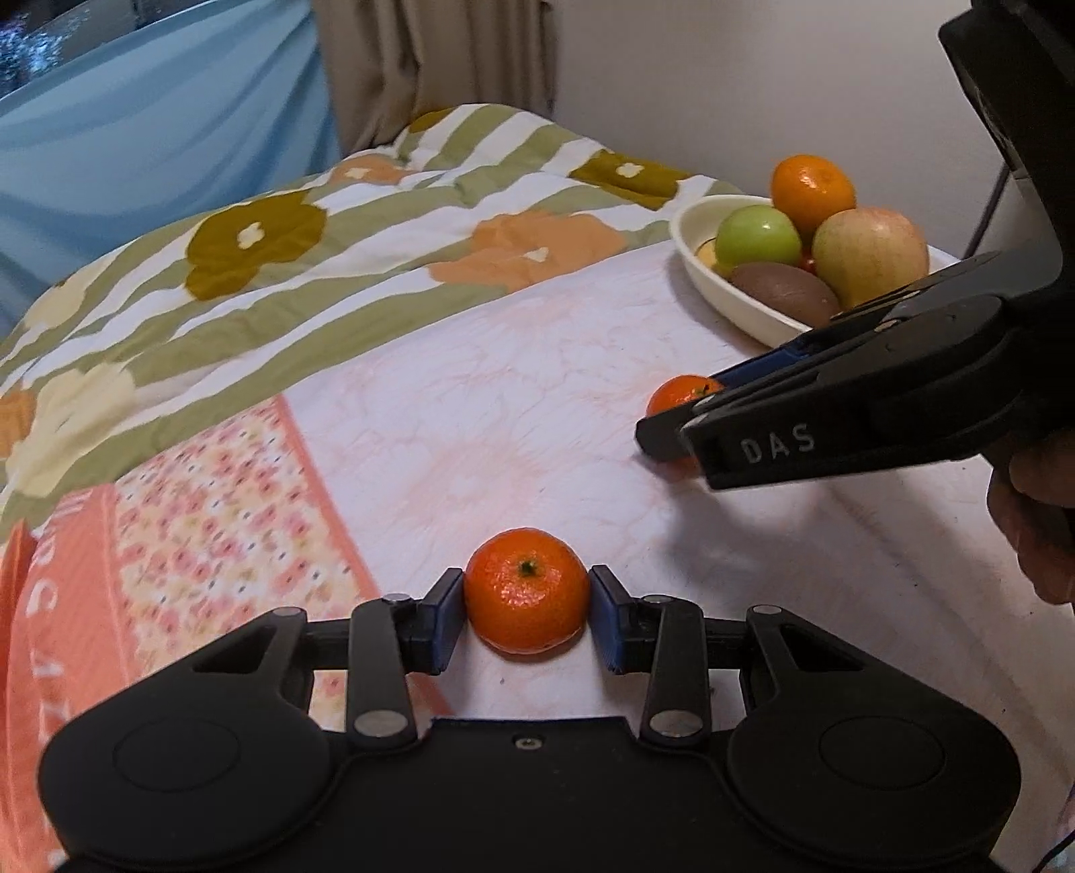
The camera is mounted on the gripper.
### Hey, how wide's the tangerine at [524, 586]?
~3.5 cm

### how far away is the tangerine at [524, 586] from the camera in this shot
~13.2 cm

